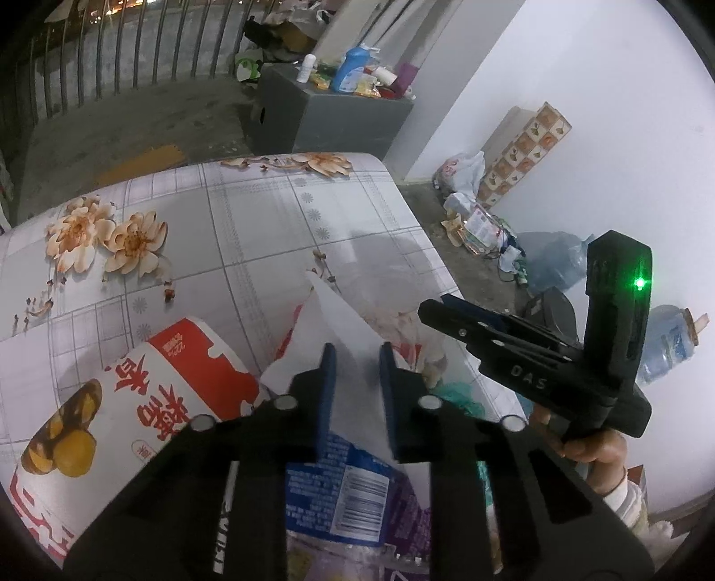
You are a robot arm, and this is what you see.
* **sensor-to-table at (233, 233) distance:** 245 millimeters
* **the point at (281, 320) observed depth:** 226 millimeters
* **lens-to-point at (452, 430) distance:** 65 millimeters
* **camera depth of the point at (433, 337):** 279 millimeters
